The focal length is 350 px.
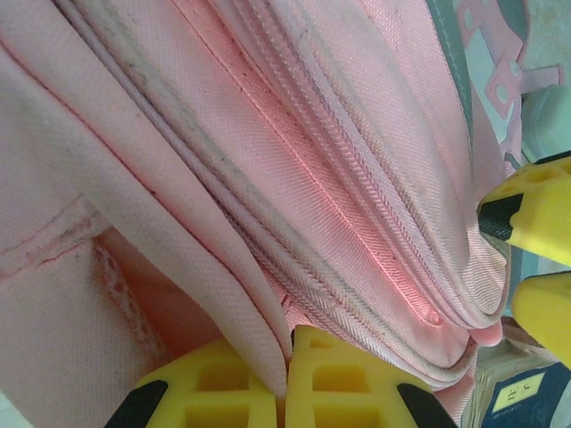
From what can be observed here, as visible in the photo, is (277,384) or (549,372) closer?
(277,384)

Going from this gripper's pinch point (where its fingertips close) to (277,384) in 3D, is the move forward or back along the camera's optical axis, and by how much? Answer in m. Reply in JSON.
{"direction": "back", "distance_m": 0.031}

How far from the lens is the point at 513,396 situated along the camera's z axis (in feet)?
1.293

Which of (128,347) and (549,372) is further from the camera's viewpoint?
(549,372)

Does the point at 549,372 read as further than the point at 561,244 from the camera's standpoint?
Yes

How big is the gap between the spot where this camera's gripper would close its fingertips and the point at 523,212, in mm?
118

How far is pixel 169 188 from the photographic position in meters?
0.066

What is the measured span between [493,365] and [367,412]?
428 millimetres

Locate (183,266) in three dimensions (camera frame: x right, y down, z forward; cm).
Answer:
(-1.8, 0.9, 6.4)

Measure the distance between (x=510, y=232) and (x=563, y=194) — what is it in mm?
23

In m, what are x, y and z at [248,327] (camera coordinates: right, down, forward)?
(-0.006, 0.021, 0.066)

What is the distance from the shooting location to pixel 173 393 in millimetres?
60

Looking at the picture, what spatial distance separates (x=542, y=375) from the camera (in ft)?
1.367

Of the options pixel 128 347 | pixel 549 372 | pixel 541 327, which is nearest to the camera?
pixel 128 347

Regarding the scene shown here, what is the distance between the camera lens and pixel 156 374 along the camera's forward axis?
2.61 inches

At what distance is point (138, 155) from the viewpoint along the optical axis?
0.064m

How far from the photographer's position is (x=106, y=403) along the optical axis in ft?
0.254

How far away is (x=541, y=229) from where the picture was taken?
0.477 ft

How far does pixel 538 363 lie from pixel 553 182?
0.381 metres

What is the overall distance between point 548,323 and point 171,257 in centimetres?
10.4

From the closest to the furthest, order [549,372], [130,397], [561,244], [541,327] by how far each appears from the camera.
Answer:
[130,397]
[541,327]
[561,244]
[549,372]

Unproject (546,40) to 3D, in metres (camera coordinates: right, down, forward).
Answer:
(0.344, -0.228, 0.449)

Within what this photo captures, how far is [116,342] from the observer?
7.9cm

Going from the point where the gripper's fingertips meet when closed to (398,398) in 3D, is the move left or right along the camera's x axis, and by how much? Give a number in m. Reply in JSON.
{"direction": "right", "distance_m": 0.019}

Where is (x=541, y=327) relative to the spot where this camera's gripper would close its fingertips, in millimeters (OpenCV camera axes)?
(75, -2, 7)
